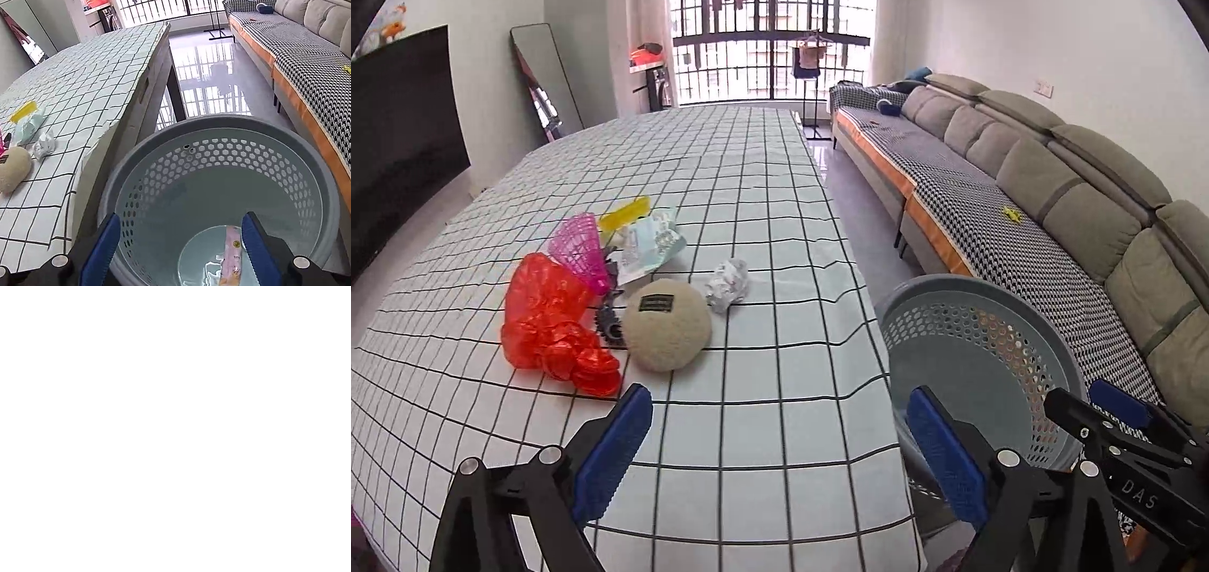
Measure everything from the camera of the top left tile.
Is the pink wrapper at pixel (233,257) less than 68 centimetres from the camera? True or false?
true
Which is farther away in this picture, the point at (32,155) or the point at (245,85)?
the point at (245,85)
Is the point at (11,232) more in the foreground than the grey perforated basket at pixel (216,149)? True or false?
true
Estimate how far from the lens the point at (113,133) is. (Unit: cm)
30.5 centimetres
